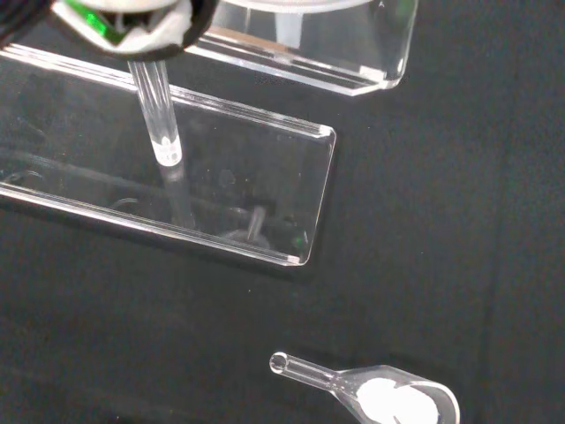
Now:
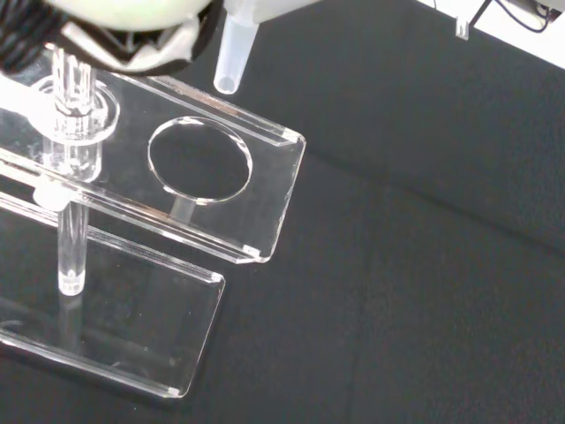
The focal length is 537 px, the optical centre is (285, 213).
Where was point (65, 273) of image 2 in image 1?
[159, 141]
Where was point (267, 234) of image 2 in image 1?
[392, 48]
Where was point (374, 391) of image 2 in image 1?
[526, 242]
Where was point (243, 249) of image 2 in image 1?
[360, 73]
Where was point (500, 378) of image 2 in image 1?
out of view
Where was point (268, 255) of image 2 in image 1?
[397, 77]
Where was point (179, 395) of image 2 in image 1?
[300, 263]
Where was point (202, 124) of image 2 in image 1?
out of view
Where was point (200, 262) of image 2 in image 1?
[304, 115]
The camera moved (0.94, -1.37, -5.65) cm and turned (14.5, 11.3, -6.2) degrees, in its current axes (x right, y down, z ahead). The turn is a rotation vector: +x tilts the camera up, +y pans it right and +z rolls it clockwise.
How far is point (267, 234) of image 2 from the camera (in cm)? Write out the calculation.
Same point in image 1: (392, 48)
Lens distortion: small
Without the rotation = (392, 48) rotated by (-14.5, -11.3, 6.2) degrees = (291, 197)
Shift in y = 197 - 234 = -37 px
Pixels from centre = 197 - 213 = -16 px
Depth = (focal length * move down - pixels from centre * move ahead) / shift = (537 * (-1.37) - (-16) * (-5.65)) / (-37) = (-735.69 - 90.4) / (-37) = -826.09 / (-37) = 22.3 cm
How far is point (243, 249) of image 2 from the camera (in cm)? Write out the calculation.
Same point in image 1: (360, 73)
Lens distortion: small
Without the rotation = (360, 73) rotated by (-14.5, -11.3, 6.2) degrees = (259, 216)
Shift in y = 216 - 249 = -33 px
Pixels from centre = 216 - 213 = 3 px
Depth = (focal length * move down - pixels from centre * move ahead) / shift = (537 * (-1.37) - 3 * (-5.65)) / (-33) = (-735.69 - (-16.95)) / (-33) = -718.74 / (-33) = 21.8 cm
